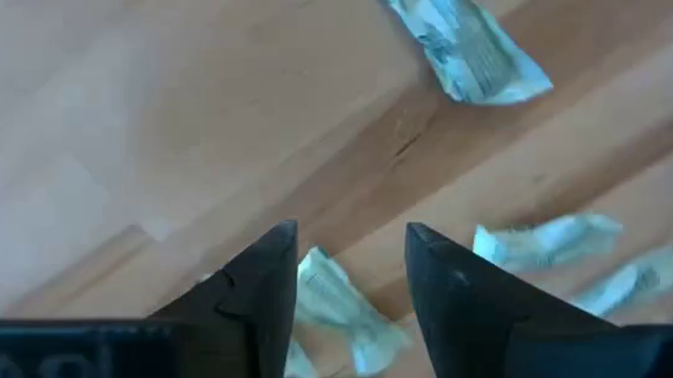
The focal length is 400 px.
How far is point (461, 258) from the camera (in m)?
0.08
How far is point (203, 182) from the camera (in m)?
0.14
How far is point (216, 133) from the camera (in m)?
0.14
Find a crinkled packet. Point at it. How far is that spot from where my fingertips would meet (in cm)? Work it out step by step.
Where the fingertips would meet: at (357, 243), depth ≈ 11.0 cm
Crinkled packet: at (488, 73), depth ≈ 13.0 cm
Forward = object depth - fingertip depth = 13.0 - 11.0 = 2.0 cm
Right of the fingertips ≈ 4.5 cm
Down from the fingertips ≈ -5.2 cm
Straight-line distance = sqrt(forward^2 + right^2 + down^2) = sqrt(2.0^2 + 4.5^2 + (-5.2)^2) = 7.2 cm
